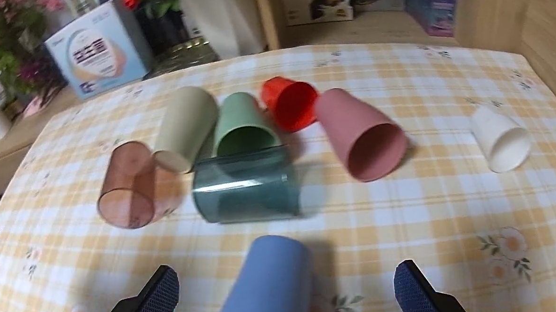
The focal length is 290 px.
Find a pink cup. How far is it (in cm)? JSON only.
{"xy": [368, 143], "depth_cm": 32.6}
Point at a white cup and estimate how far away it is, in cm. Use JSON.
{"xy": [496, 133], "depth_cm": 25.3}
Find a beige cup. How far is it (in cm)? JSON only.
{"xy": [190, 118], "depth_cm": 35.0}
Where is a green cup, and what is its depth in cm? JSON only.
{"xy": [242, 129], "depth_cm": 31.8}
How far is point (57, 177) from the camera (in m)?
0.44
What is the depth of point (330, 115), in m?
0.30
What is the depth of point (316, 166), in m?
0.33
